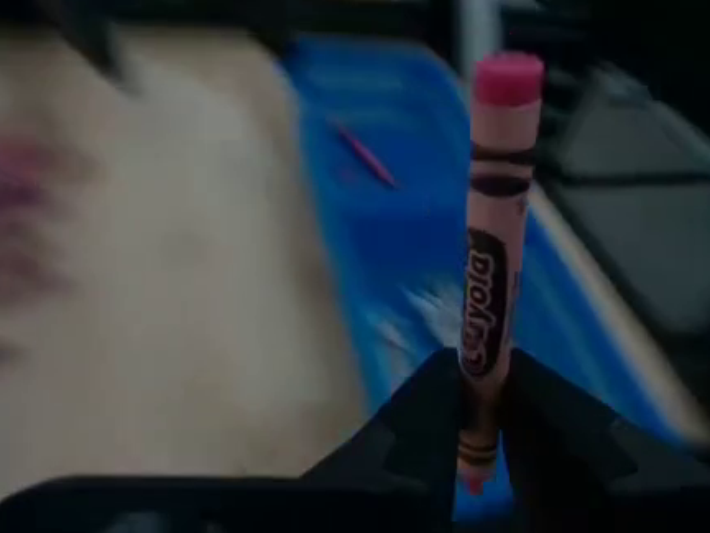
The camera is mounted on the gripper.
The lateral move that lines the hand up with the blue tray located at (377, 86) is 5.2 cm left.
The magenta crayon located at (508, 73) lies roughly 6.3 cm from the fingertips.
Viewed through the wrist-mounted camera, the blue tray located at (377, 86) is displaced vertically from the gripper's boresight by 5.7 cm up.
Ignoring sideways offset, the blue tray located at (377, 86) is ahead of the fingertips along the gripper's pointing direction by 31.3 cm.
